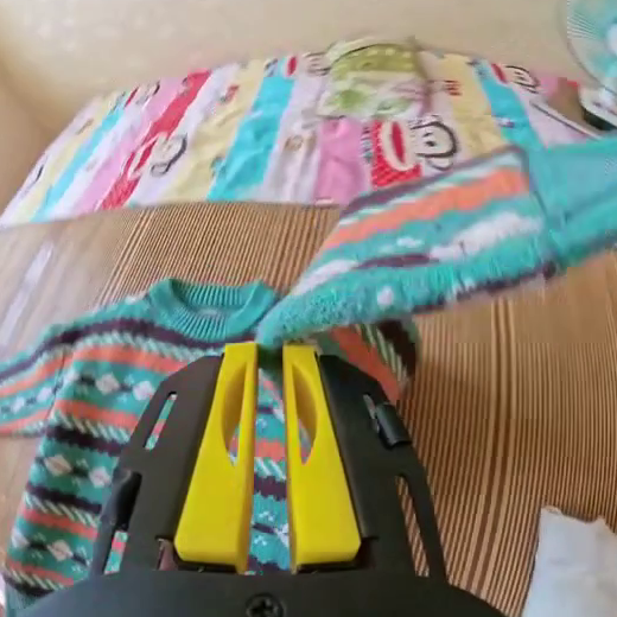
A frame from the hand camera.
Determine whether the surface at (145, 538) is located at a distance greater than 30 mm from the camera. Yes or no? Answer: Yes.
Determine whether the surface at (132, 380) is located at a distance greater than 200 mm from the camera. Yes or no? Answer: Yes.
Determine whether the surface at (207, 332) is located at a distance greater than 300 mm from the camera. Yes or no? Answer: Yes.
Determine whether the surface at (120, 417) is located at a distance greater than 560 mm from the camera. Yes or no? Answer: No.
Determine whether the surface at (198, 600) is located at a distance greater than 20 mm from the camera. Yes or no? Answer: Yes.
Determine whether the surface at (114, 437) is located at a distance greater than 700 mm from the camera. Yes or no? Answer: No.
